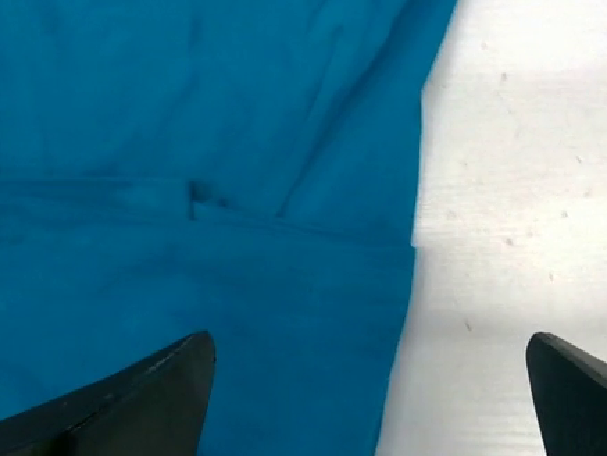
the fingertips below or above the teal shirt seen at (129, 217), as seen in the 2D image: below
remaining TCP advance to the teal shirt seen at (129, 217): 95 millimeters
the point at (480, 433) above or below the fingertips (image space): below
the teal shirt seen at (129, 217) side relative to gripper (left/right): left
